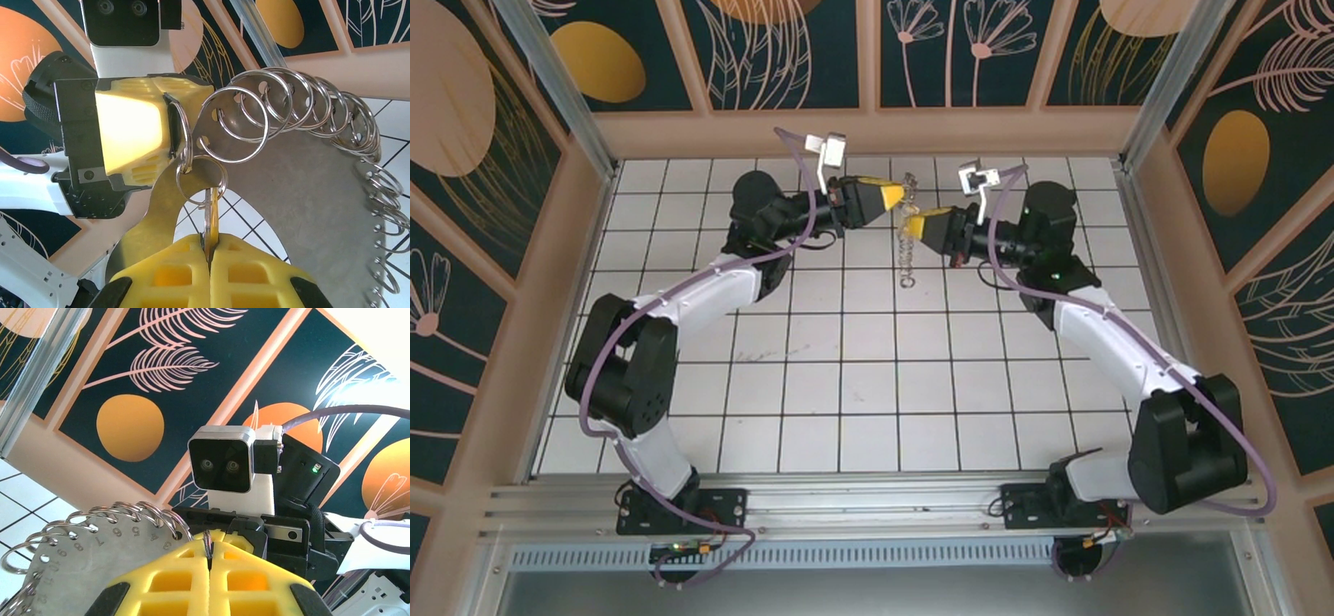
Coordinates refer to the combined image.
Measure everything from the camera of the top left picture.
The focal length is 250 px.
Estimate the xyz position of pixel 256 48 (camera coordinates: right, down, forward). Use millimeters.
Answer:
(161, -336, 783)

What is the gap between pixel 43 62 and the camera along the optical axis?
0.675ft

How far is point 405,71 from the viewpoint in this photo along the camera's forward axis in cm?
48.8

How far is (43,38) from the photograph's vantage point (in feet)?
1.973

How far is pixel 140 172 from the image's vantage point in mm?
107

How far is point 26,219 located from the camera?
70.1cm

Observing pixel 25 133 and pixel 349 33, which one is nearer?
pixel 349 33

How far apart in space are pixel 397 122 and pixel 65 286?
68.5 centimetres

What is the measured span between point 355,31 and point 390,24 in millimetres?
73

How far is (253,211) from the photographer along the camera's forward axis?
538mm

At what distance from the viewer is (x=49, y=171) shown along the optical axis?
0.865ft

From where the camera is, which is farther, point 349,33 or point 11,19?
point 11,19

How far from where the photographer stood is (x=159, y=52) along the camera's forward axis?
0.161 m

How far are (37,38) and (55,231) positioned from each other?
52.3cm

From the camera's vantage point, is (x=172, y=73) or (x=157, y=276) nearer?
(x=157, y=276)

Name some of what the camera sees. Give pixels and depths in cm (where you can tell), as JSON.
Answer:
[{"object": "small split ring", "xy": [200, 180]}, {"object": "keyring", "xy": [331, 133]}, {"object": "thin brass-yellow key", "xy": [213, 215], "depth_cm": 8.7}]

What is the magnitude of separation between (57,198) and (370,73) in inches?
25.13

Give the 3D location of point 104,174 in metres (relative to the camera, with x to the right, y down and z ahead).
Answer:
(-0.064, 0.011, 0.160)
